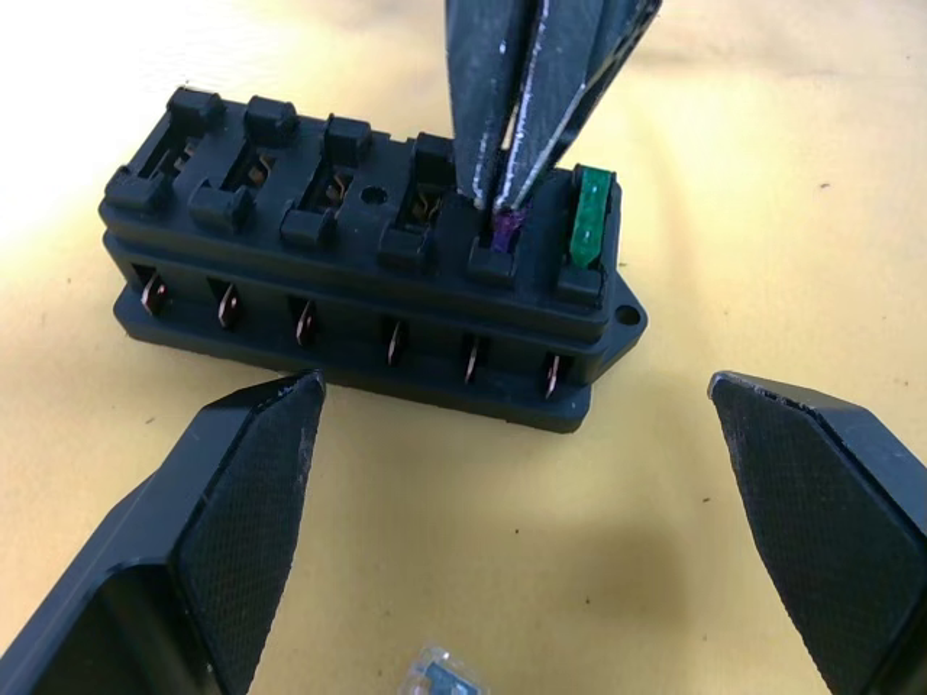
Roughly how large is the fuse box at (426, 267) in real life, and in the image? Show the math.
Physical size ≈ 10.4 cm
Opposite edges: (105, 198), (644, 315)
Size in the image = √((644 - 105)² + (315 - 198)²) = 552 px
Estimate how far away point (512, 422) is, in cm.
11.6
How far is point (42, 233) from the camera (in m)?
0.131
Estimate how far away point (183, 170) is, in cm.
10.5
